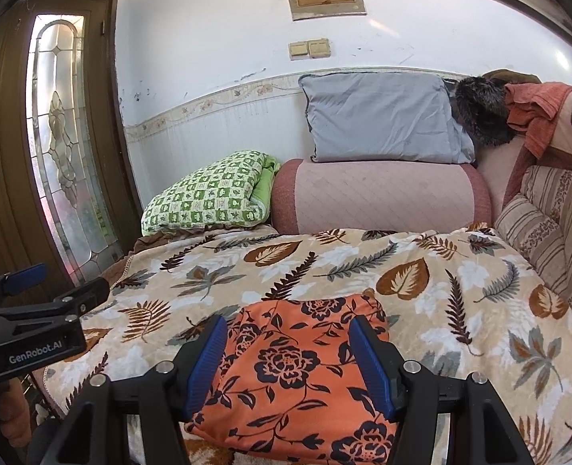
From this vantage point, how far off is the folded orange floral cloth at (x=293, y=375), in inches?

It's 10.5 inches away.

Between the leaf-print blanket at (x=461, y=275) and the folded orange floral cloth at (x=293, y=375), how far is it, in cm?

About 43.6 centimeters apart.

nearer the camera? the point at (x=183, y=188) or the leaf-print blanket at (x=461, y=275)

Should be the leaf-print blanket at (x=461, y=275).

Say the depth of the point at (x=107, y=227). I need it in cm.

I'd estimate 103.4 centimeters.

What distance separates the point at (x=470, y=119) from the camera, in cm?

I'd say 69.3 centimeters.

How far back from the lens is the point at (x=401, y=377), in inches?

The camera is 2.7 inches from the point at (x=401, y=377).

